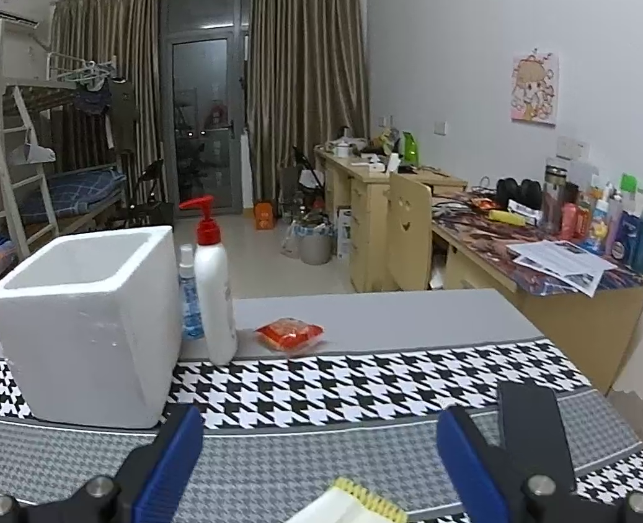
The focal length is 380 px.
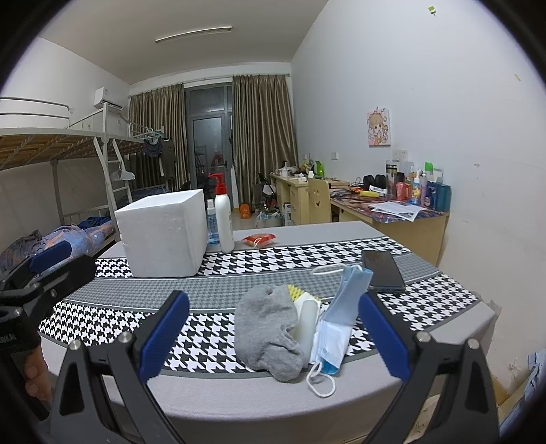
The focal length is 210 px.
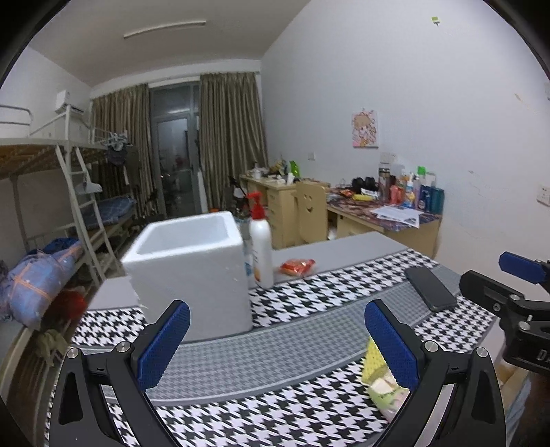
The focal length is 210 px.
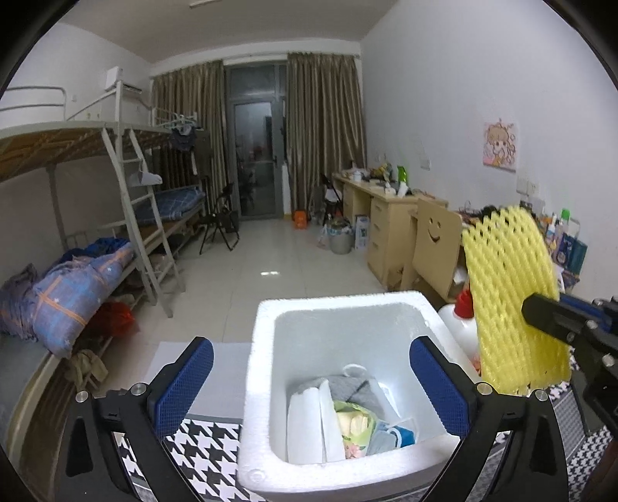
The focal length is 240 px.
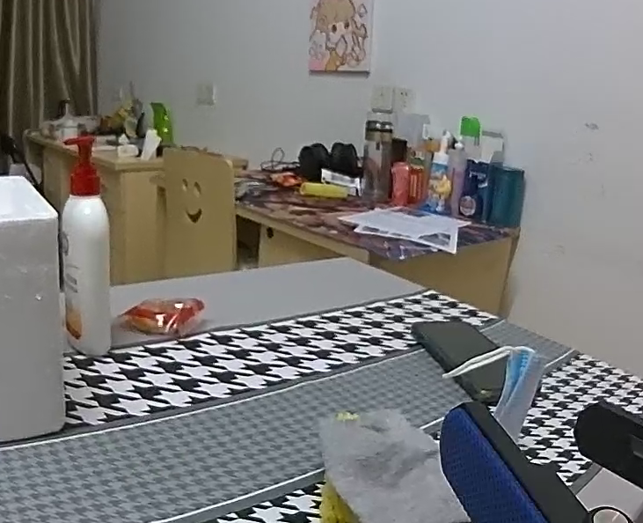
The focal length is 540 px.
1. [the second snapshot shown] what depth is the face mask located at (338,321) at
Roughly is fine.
26 cm
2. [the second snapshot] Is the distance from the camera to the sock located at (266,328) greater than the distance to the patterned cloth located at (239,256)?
no
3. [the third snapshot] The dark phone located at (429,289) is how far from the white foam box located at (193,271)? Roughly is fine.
46 cm
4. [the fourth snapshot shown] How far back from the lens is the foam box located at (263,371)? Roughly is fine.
16 cm
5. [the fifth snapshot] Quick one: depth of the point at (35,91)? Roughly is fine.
330 cm
